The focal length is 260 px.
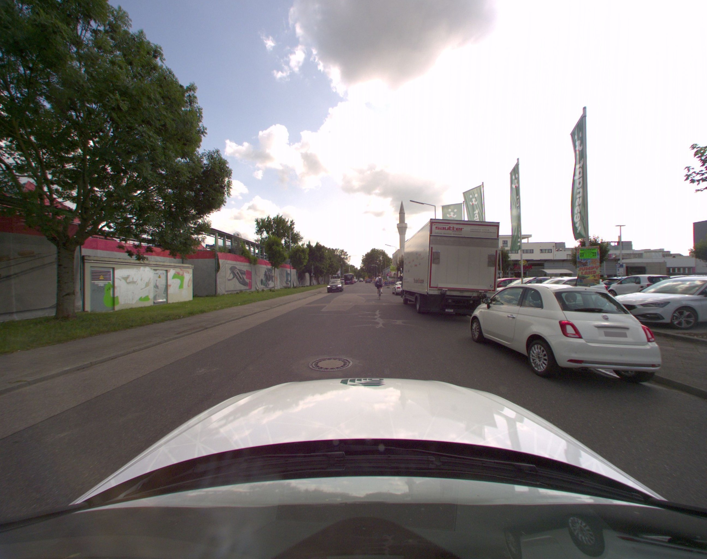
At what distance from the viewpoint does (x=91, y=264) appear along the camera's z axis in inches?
507

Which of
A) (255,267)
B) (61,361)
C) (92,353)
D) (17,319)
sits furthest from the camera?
(255,267)

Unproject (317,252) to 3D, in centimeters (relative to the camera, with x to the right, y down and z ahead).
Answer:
(-836, -513, 5373)

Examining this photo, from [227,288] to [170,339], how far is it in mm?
19120

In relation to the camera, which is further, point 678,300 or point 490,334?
point 678,300

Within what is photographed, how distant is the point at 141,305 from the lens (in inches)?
619

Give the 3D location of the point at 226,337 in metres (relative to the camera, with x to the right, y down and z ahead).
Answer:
(-3.73, 1.67, 7.49)

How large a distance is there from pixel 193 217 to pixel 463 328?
11.7 m

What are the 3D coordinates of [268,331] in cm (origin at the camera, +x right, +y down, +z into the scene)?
(-270, 159, 794)

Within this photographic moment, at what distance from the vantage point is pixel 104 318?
10.2m

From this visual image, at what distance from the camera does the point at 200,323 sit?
1050 cm

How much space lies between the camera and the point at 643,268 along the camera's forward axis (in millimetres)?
55633

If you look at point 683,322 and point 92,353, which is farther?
point 683,322

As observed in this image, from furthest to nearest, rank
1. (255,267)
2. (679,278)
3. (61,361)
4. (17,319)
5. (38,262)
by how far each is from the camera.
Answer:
(255,267) → (38,262) → (17,319) → (679,278) → (61,361)

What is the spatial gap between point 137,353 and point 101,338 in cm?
225

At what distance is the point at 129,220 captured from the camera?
10.8 m

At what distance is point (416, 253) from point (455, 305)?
287 centimetres

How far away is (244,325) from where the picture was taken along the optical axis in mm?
9673

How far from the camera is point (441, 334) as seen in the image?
7.26 m

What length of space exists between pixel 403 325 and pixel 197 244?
32.5 feet

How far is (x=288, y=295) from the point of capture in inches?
1087

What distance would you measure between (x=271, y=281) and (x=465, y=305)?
31954 mm
